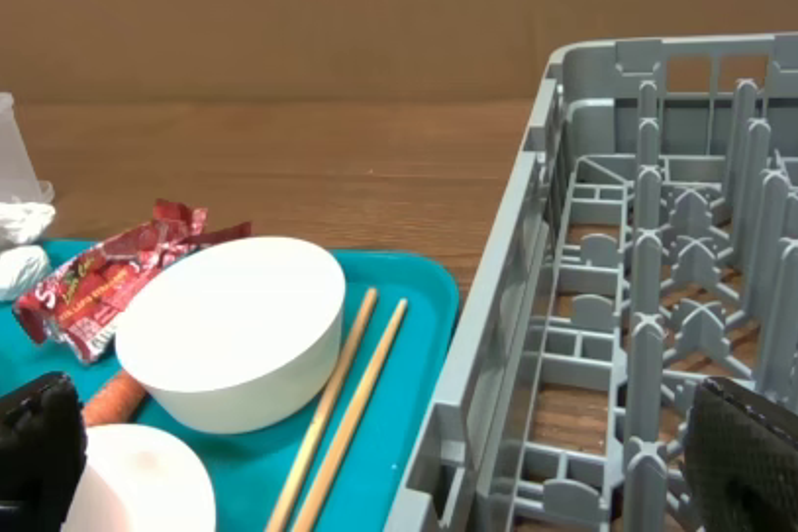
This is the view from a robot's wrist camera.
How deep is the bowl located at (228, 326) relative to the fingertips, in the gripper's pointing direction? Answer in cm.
Looks like 19.6 centimeters.
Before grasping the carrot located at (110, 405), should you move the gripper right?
No
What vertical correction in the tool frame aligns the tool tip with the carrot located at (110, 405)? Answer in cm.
It's 16.7 centimeters down.
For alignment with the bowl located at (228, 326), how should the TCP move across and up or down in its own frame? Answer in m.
Go 0.082 meters to the left and 0.138 meters down.
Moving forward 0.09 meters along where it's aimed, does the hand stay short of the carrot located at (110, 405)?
Yes
